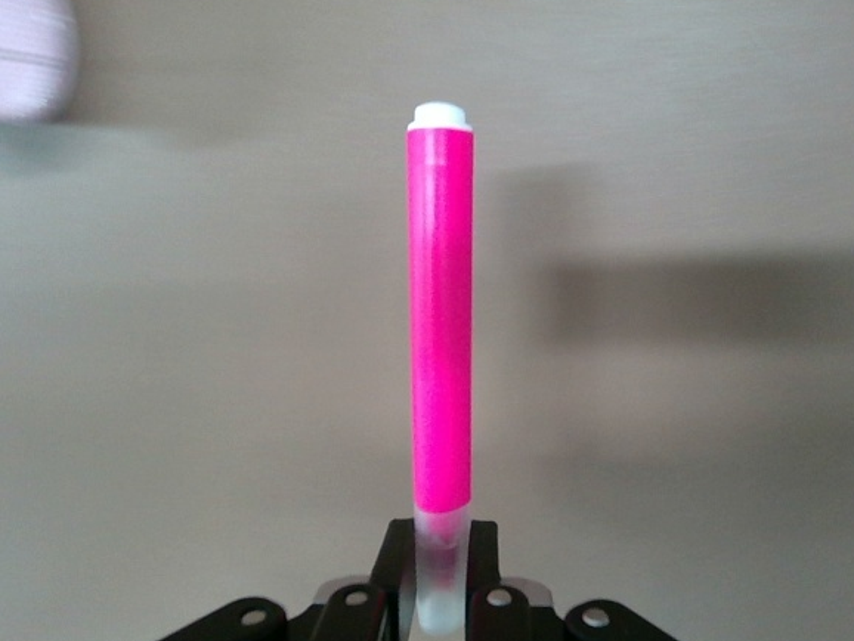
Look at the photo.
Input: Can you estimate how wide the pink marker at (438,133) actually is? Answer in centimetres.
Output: 1.3
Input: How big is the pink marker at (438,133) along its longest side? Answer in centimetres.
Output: 12.7
